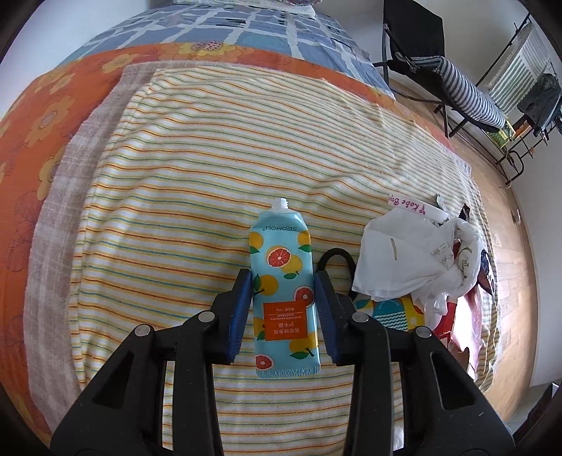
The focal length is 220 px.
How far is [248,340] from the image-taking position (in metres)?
0.116

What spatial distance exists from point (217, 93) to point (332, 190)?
0.494 ft

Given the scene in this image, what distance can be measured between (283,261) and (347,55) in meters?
0.611

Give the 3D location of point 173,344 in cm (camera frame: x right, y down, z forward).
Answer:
(-4.1, 4.6, 6.4)

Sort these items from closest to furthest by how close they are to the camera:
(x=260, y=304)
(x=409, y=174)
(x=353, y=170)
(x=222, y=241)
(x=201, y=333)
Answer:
(x=201, y=333), (x=260, y=304), (x=222, y=241), (x=353, y=170), (x=409, y=174)

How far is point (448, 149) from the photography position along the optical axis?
12.64 inches

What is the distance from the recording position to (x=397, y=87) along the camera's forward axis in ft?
3.975

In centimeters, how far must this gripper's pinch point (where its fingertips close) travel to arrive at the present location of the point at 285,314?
2.6

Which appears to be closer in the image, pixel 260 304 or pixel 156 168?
pixel 260 304

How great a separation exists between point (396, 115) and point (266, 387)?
0.377 metres

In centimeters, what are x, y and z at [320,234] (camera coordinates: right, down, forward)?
(2.8, 0.9, 15.6)

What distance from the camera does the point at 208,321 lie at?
0.073 m

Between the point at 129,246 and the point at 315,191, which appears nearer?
the point at 129,246

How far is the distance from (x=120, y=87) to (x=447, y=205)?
45.5 centimetres

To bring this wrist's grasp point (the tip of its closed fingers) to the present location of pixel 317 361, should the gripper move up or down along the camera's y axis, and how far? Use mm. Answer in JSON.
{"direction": "down", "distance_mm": 45}

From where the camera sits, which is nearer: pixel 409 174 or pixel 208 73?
pixel 208 73

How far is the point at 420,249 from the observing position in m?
0.139

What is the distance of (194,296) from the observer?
0.380 feet

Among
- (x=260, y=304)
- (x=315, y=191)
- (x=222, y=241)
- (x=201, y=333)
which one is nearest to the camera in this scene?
(x=201, y=333)

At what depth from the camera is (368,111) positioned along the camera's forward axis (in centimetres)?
25.7

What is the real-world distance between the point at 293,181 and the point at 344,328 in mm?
120

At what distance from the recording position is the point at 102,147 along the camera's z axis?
0.135 m

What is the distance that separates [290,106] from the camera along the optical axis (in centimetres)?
20.7

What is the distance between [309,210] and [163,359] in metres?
0.134

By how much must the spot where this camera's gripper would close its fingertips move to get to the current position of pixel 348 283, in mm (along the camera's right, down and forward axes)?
(49, 10, 17)

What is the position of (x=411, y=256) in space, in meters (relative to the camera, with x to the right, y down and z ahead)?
(0.094, 0.026, 0.137)

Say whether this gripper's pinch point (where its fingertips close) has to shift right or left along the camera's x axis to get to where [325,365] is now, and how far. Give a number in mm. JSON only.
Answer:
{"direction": "right", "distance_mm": 29}
